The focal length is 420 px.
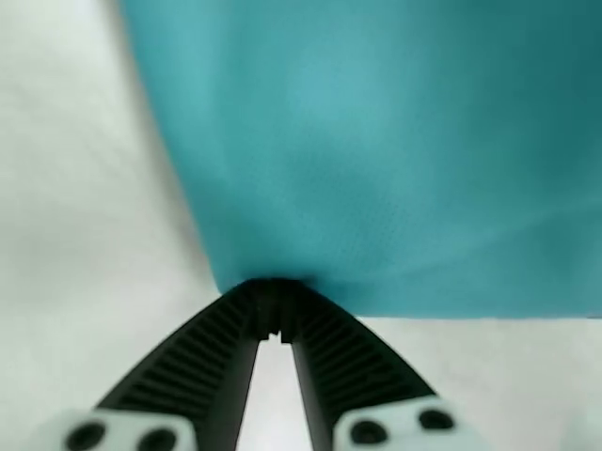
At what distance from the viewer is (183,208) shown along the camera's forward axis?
0.13 metres

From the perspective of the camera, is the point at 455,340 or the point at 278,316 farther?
the point at 455,340

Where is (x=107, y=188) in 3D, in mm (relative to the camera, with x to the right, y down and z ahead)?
(-59, -11, 129)

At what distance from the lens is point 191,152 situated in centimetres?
12.4

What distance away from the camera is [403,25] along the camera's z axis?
0.12 metres

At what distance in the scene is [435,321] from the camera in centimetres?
14.3

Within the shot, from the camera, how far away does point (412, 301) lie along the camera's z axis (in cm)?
14.0

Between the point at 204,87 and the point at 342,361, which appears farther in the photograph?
the point at 204,87

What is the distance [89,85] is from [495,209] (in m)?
0.12

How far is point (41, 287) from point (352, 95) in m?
0.12

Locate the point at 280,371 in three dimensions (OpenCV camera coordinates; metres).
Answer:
(-0.007, 0.051, 0.148)

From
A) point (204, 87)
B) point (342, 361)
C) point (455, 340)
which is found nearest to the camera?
point (342, 361)

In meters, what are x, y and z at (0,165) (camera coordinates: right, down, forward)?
(-0.090, -0.018, 0.127)

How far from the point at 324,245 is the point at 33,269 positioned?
0.306 feet

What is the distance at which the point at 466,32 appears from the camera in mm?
118

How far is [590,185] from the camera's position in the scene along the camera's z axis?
13.0cm

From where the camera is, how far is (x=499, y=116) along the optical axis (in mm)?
124

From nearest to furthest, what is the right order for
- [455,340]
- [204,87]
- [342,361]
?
[342,361], [204,87], [455,340]

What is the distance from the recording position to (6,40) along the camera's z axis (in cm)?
11.7

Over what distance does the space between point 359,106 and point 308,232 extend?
0.132ft

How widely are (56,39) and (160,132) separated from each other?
0.04 meters

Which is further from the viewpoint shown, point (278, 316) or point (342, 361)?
point (278, 316)

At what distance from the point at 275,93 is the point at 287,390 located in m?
0.10
